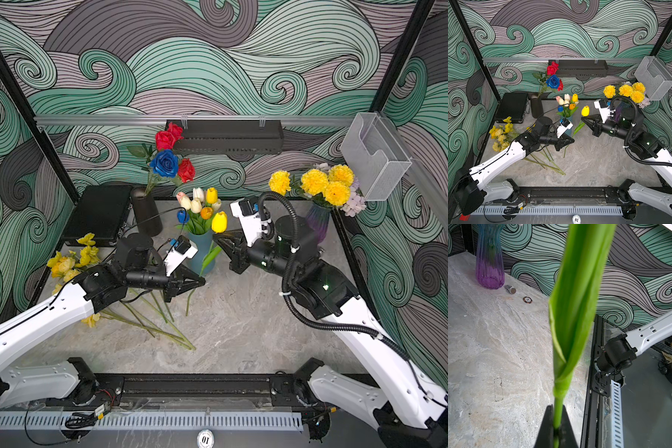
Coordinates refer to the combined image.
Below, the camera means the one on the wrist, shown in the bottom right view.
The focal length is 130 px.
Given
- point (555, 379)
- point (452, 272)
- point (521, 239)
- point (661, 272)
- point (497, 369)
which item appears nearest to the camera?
point (555, 379)

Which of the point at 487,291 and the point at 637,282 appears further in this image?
the point at 637,282

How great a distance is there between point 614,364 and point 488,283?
1.788 ft

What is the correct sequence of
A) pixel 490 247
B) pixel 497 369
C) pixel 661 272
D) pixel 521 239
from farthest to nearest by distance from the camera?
pixel 521 239 → pixel 661 272 → pixel 490 247 → pixel 497 369

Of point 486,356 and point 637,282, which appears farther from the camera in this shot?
point 637,282

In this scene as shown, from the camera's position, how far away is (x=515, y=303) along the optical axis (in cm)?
52.4

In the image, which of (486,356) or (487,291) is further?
(487,291)

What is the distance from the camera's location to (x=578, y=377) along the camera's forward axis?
436mm

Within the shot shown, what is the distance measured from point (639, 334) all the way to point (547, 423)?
38.6 centimetres

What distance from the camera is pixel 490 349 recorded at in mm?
373

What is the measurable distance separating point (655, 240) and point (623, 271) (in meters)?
0.129

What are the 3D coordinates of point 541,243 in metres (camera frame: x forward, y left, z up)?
(0.562, 0.082, 0.384)

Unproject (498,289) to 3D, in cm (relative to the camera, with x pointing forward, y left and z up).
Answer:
(53.2, 26.3, 18.7)

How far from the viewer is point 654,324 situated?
0.360 meters

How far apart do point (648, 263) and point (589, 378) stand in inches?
19.22

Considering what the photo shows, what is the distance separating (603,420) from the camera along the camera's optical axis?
37.9 centimetres

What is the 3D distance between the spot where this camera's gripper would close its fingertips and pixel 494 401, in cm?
27.9

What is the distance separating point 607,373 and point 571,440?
1.395 feet

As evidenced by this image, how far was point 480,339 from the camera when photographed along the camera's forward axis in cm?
37.7

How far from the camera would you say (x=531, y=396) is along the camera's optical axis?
0.341 meters

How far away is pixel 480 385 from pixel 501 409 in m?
0.080

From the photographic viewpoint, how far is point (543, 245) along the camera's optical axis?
56.6 cm

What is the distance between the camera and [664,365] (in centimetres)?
64.1

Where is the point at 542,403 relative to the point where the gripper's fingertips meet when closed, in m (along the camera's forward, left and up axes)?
(0.247, 0.045, -0.122)

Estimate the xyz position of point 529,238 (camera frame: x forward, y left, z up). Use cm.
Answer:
(56.2, 13.7, 40.5)

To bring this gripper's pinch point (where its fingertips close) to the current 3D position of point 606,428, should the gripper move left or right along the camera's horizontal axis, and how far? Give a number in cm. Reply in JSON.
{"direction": "right", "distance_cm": 13.8}

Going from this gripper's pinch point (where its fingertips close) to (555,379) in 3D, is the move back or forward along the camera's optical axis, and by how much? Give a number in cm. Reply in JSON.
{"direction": "back", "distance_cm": 3.2}
